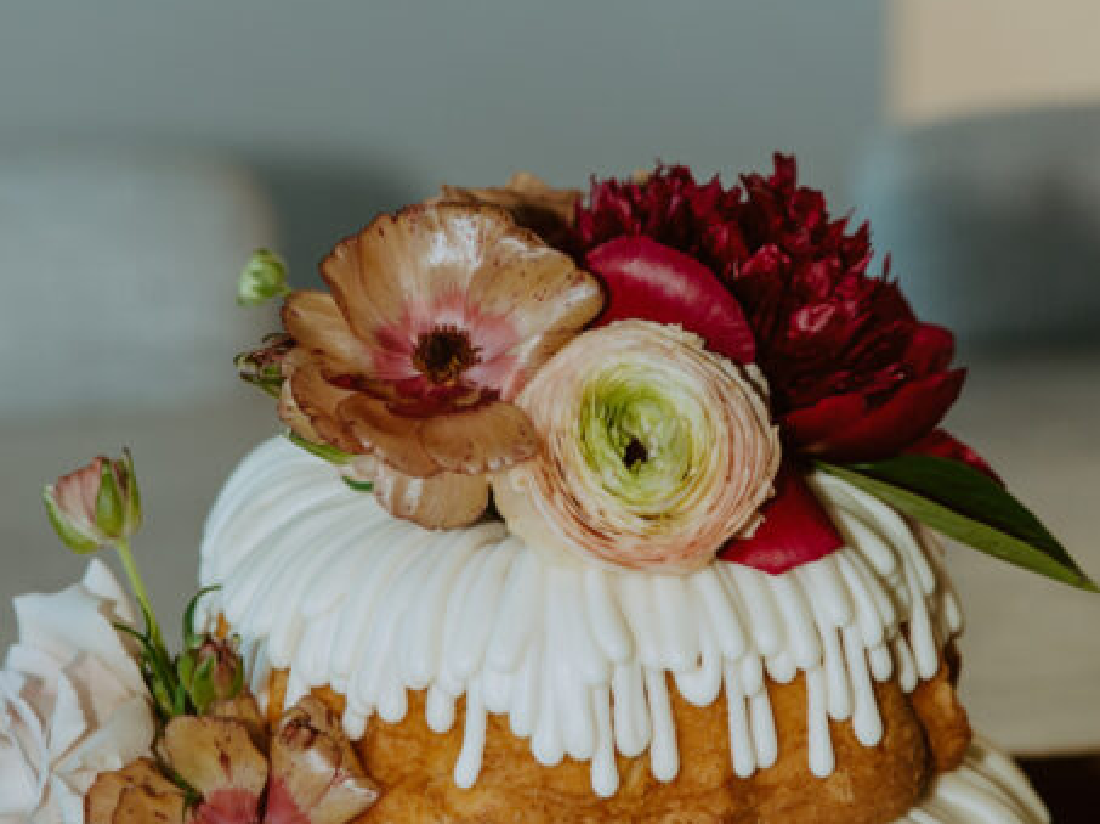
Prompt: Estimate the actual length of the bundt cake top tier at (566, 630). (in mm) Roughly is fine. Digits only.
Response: 178

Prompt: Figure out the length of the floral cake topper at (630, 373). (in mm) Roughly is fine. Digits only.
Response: 215

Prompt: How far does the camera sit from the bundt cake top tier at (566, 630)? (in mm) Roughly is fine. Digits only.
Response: 990

